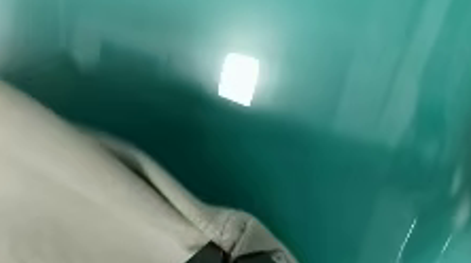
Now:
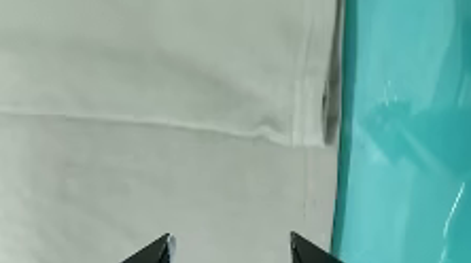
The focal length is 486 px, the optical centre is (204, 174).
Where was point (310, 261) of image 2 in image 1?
on the gripper
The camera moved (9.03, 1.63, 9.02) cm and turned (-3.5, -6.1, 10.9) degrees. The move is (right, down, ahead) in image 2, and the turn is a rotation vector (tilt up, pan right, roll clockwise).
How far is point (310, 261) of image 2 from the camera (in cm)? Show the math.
In image 1: it moves with the camera, so can't triangulate
Depth by eye ≈ 13.8 cm
